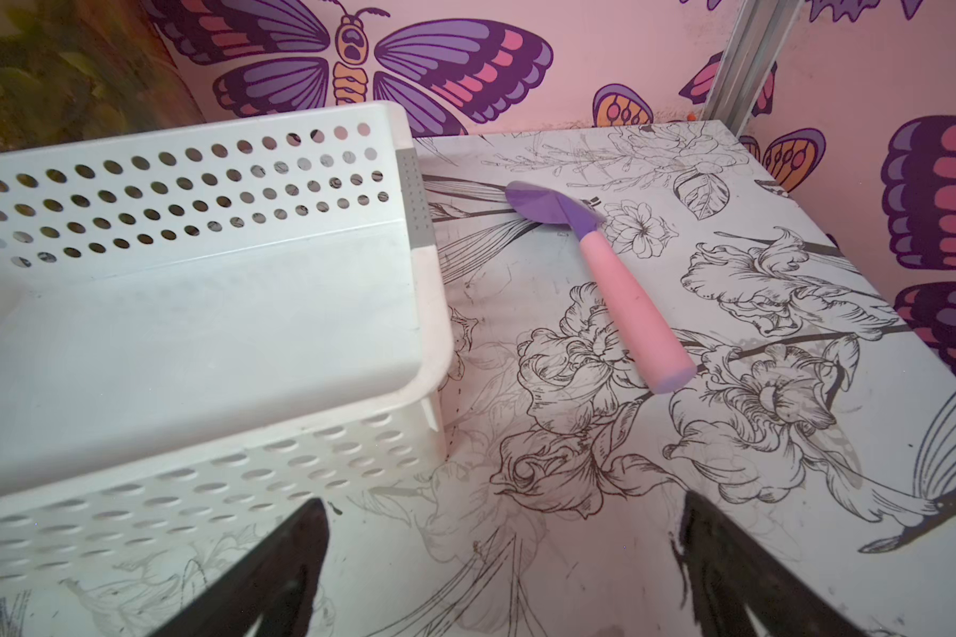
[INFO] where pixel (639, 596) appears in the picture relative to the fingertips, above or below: Below.
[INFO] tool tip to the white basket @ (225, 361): 20 cm.
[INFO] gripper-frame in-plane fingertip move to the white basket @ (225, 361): Left: 16 cm, down: 3 cm.
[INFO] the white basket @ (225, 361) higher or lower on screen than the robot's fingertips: Higher.
